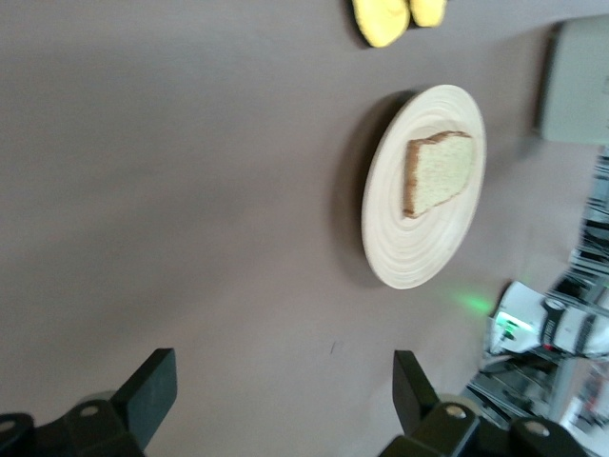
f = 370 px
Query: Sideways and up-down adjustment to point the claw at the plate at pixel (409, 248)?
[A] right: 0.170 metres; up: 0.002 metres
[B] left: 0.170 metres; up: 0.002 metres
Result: A
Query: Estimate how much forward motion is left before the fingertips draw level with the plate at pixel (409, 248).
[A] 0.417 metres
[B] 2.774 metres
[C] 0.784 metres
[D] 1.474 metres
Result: A
